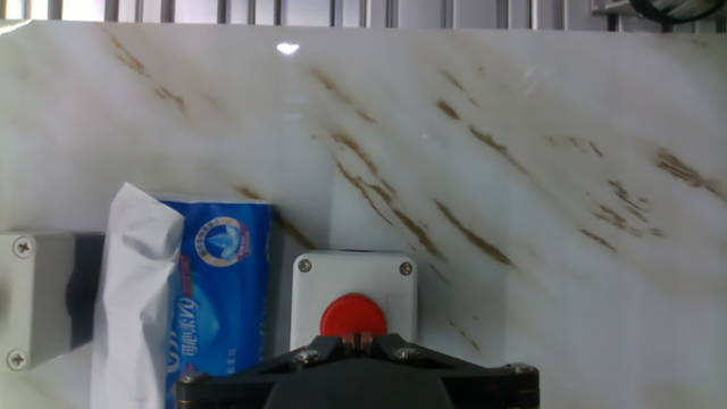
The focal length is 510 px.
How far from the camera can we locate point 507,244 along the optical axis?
364 millimetres

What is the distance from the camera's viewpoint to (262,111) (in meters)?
0.364

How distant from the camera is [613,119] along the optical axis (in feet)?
1.213

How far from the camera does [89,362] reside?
35.3cm

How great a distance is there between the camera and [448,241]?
36.3cm

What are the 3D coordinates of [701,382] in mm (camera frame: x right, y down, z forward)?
(236, 129, 363)

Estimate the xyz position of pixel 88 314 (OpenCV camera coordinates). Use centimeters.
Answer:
(-17.9, 7.3, 33.2)

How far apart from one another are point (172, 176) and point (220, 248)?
84 mm

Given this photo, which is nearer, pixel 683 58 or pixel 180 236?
pixel 180 236

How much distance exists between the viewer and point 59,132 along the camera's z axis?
36.0 cm

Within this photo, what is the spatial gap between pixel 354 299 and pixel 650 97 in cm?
26.6

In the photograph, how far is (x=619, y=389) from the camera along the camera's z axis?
36.1cm

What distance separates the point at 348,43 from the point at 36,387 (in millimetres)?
322

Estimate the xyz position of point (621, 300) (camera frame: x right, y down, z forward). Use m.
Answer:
(0.180, 0.071, 0.364)

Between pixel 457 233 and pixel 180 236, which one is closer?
pixel 180 236

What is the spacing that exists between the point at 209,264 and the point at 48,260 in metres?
0.086

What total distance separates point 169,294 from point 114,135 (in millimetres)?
135

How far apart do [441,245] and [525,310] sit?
74mm

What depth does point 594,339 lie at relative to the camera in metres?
0.362

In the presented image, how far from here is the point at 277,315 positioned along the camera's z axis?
357mm

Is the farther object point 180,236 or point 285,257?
point 285,257
